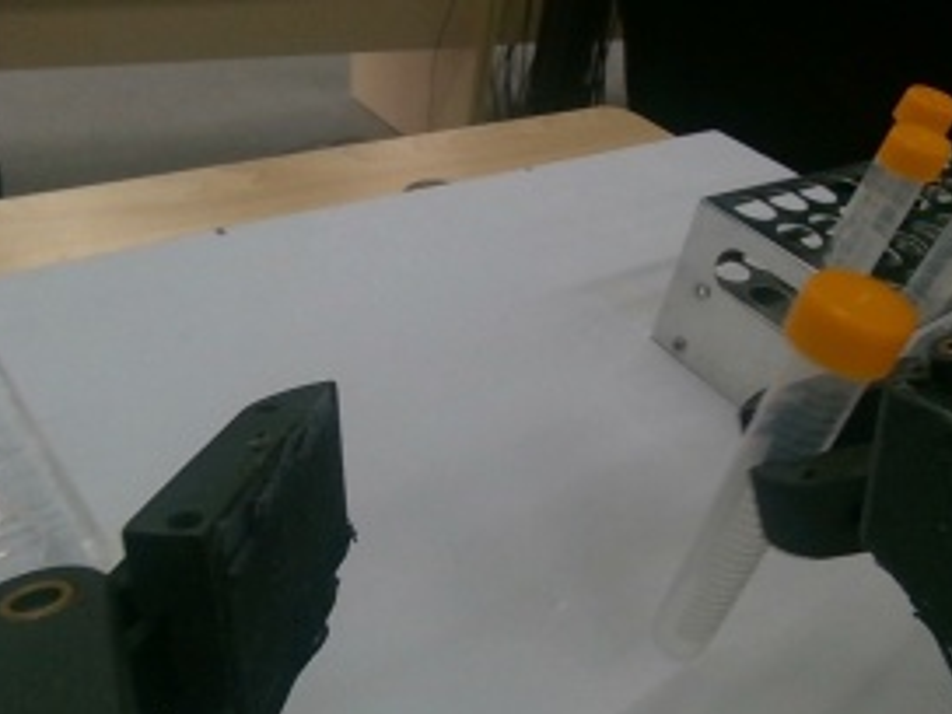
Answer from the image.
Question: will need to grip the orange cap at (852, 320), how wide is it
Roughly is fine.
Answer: 2 cm

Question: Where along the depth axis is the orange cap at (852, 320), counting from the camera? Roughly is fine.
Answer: 13 cm

